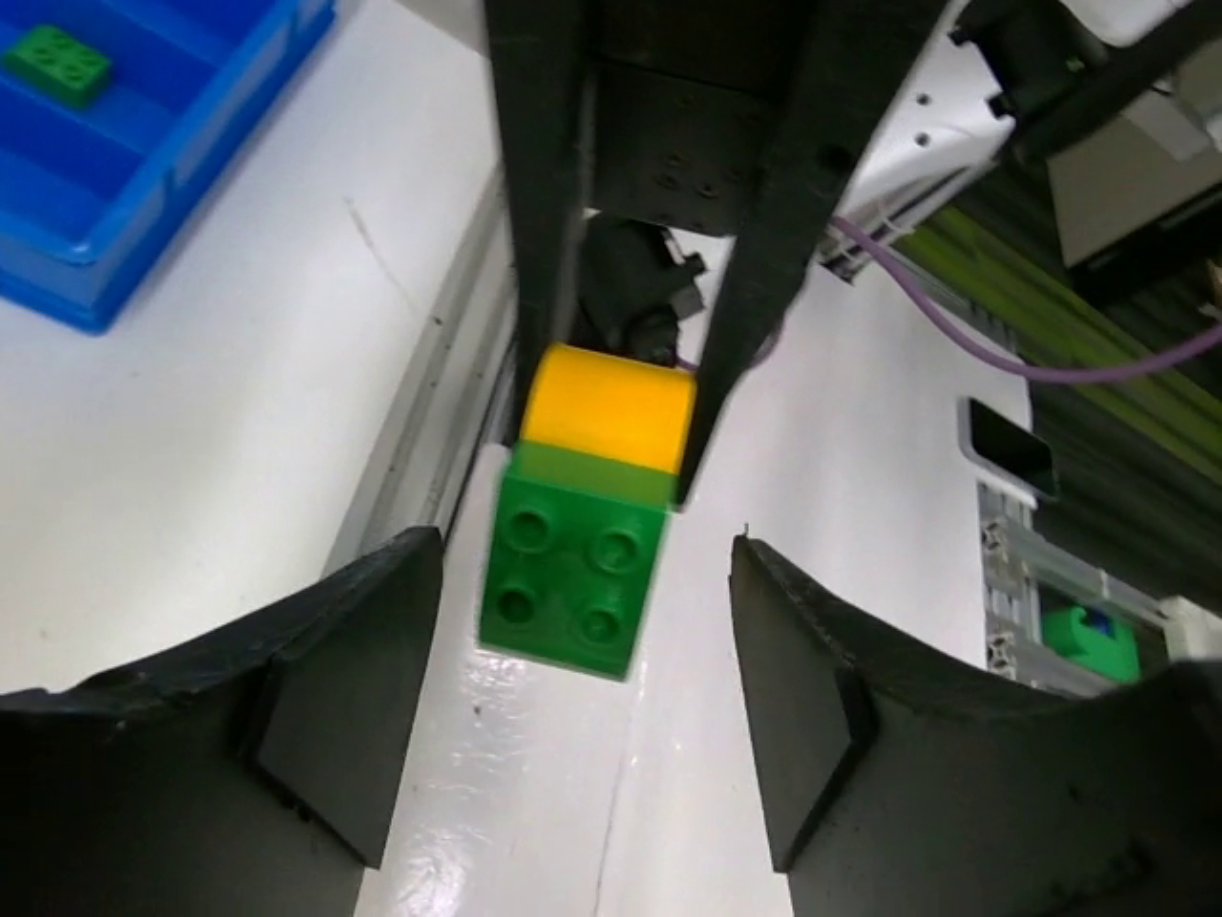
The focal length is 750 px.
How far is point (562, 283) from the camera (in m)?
0.160
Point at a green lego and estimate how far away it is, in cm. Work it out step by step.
Location: (579, 524)
Endpoints: (544, 660), (595, 457)
Apparent size = sqrt((595 - 544)^2 + (660 - 457)^2) = 209 px
True size: about 4.1 cm
Distance from the camera = focal length * true size / apparent size = 750 * 4.1 / 209 = 14.7 cm
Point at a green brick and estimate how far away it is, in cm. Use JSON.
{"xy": [1110, 654], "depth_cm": 76.9}
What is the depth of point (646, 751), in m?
0.493
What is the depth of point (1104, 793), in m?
0.041
